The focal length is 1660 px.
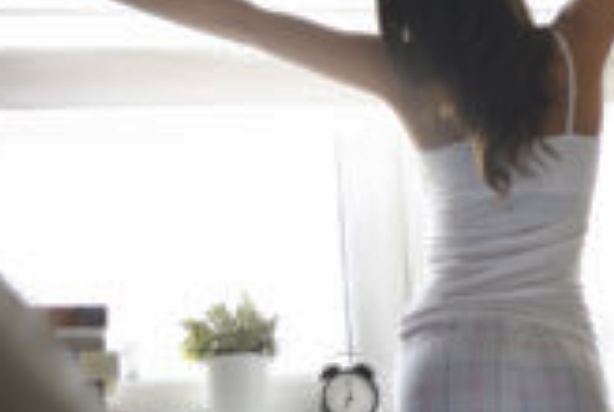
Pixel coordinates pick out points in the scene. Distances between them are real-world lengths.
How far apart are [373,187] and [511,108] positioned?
0.94 metres

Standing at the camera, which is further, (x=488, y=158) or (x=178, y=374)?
(x=178, y=374)

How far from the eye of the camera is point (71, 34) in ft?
8.85

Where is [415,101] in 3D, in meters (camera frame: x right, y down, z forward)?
(0.14, -0.14, 2.15)

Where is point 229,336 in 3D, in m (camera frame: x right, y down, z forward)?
(-0.13, 0.22, 2.81)

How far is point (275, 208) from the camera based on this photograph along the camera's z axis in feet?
9.77

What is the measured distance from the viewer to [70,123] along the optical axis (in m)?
2.69

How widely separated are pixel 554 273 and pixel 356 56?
0.41 meters

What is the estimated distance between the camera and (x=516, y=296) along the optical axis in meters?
2.04

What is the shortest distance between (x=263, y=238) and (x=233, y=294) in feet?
0.37

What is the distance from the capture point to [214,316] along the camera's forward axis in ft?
9.25

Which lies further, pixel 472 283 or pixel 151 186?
pixel 151 186

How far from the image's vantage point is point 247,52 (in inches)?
108

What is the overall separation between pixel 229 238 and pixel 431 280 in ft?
2.89

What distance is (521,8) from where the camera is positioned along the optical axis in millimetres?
2109

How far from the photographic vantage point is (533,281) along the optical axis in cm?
204

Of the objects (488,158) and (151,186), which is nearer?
(488,158)

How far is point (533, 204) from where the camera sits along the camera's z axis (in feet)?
6.75

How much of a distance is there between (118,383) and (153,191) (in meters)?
0.37

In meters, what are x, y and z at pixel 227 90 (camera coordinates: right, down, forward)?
(-0.13, -0.19, 2.72)

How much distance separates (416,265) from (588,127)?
869mm
